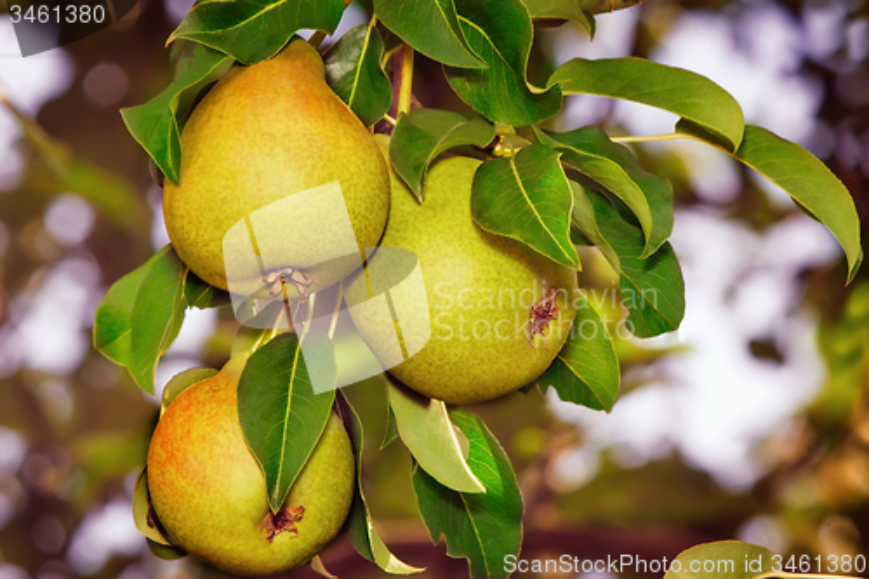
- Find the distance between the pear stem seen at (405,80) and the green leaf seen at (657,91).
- About 9.0 cm apart.
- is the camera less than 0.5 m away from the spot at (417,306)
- yes
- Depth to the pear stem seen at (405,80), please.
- 29.2 cm from the camera.
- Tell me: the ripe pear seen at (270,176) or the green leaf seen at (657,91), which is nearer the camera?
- The closer one is the ripe pear.
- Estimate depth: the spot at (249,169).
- Roughly 22.8 cm from the viewpoint.
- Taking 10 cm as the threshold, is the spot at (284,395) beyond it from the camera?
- yes
